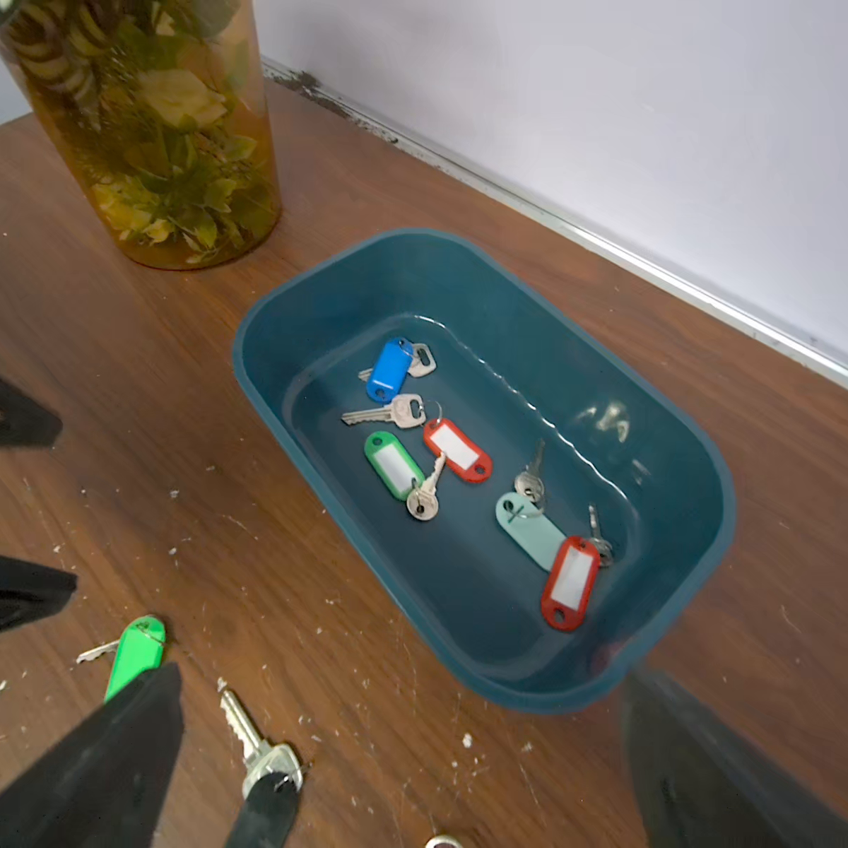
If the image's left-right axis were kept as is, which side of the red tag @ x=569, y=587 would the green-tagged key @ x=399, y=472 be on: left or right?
left
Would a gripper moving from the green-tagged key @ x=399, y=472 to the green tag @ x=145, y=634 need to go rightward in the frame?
no
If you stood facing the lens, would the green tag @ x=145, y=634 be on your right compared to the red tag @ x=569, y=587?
yes
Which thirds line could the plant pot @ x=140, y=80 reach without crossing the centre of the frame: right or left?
left
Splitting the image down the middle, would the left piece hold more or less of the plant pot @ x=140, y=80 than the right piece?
more
